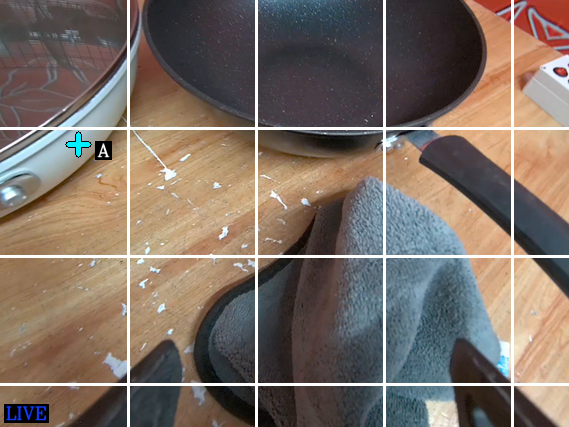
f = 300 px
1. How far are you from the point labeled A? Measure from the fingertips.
8.1 inches from the fingertips.
